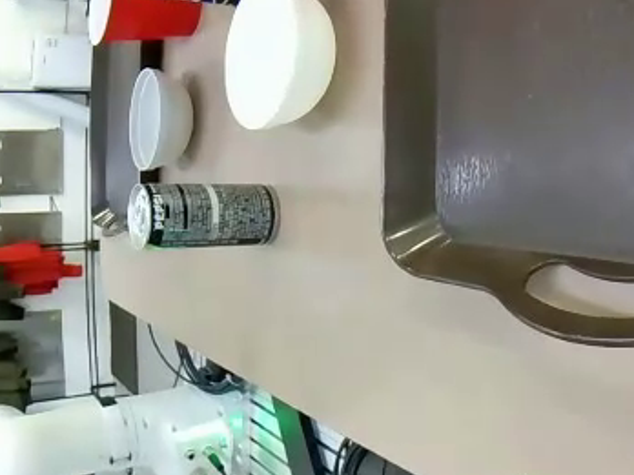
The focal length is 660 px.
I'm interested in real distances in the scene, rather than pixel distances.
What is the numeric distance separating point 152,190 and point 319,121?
138mm

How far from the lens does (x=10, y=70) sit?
12.953 ft

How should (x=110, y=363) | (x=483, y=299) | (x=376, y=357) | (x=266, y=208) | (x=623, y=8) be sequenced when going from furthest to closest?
(x=110, y=363) → (x=266, y=208) → (x=376, y=357) → (x=483, y=299) → (x=623, y=8)

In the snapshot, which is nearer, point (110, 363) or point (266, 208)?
point (266, 208)

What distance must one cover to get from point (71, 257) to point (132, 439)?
3.55 m

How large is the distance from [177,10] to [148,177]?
0.23 metres

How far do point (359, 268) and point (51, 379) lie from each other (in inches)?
176.07

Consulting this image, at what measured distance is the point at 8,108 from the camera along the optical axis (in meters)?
3.94

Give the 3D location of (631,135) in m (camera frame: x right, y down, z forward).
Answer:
(0.135, -0.047, 0.263)

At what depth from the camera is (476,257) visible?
341 millimetres

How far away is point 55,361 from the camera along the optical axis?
4.38m

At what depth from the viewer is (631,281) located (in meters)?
0.26

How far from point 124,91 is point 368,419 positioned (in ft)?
2.07

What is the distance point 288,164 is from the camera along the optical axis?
0.53m

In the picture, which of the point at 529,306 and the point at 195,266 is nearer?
the point at 529,306

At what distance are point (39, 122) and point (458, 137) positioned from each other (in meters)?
4.20

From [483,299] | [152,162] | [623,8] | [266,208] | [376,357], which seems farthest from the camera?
[152,162]

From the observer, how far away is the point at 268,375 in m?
0.56

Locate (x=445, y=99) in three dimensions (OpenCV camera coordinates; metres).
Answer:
(0.073, -0.080, 0.368)

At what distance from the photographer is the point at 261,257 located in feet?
1.89

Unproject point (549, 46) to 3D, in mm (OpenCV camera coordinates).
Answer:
(112, -95, 302)

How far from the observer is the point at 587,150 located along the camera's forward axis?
0.28m

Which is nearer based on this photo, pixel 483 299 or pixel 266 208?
pixel 483 299
